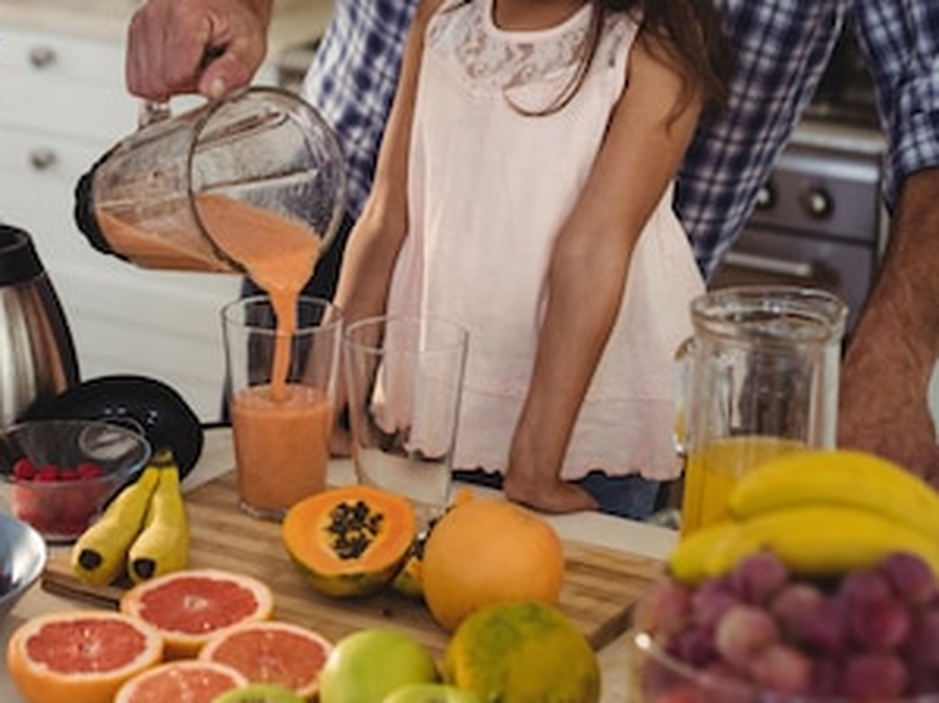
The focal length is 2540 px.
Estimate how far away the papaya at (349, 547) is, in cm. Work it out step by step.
Endpoints: (282, 537), (417, 537)
Real size ≈ 8.7 cm
Size in pixels = 417 - 282 = 135 px
Distance = focal length * real size / size in pixels = 2540 * 8.7 / 135 = 163.7 cm
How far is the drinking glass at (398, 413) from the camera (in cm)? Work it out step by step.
Endpoints: (419, 317), (419, 536)
Real size ≈ 14.8 cm
Size in pixels = 536 - 317 = 219 px
Distance = focal length * real size / size in pixels = 2540 * 14.8 / 219 = 171.7 cm
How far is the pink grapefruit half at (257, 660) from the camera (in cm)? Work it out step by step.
Endpoints: (212, 639), (324, 668)
Real size ≈ 6.9 cm
Size in pixels = sqrt((324 - 212)^2 + (668 - 639)^2) = 116 px
Distance = focal length * real size / size in pixels = 2540 * 6.9 / 116 = 151.1 cm
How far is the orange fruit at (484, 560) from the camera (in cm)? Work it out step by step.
Endpoints: (421, 560), (564, 560)
Real size ≈ 8.9 cm
Size in pixels = 564 - 421 = 143 px
Distance = focal length * real size / size in pixels = 2540 * 8.9 / 143 = 158.1 cm
